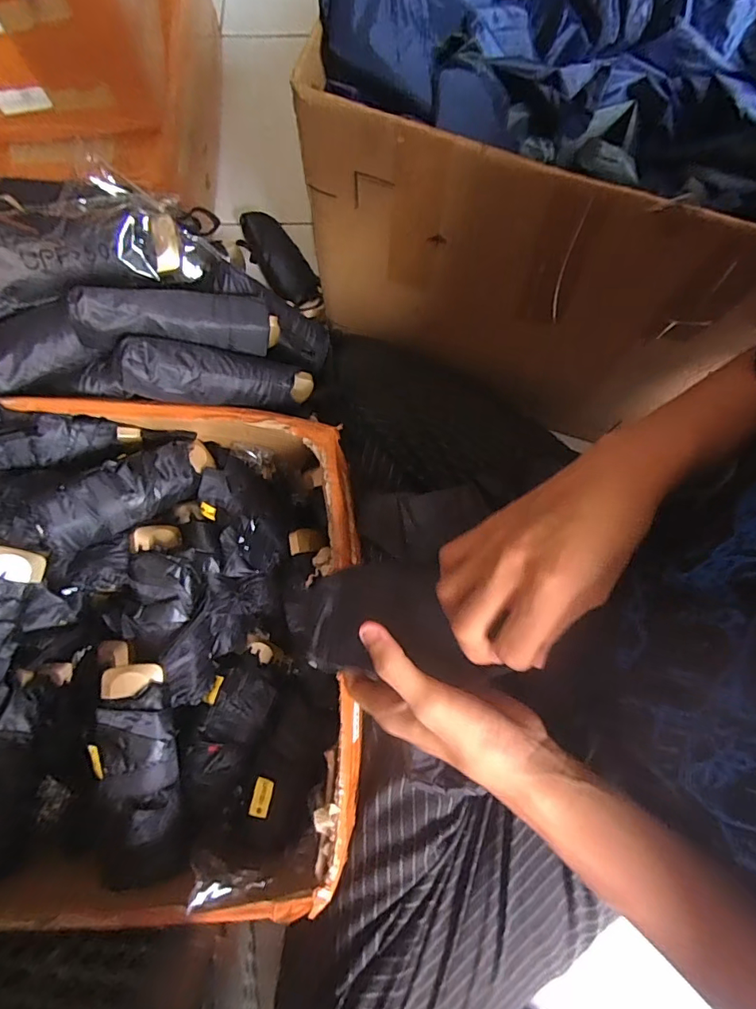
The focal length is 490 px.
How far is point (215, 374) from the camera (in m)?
0.425
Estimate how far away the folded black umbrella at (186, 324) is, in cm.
43.9
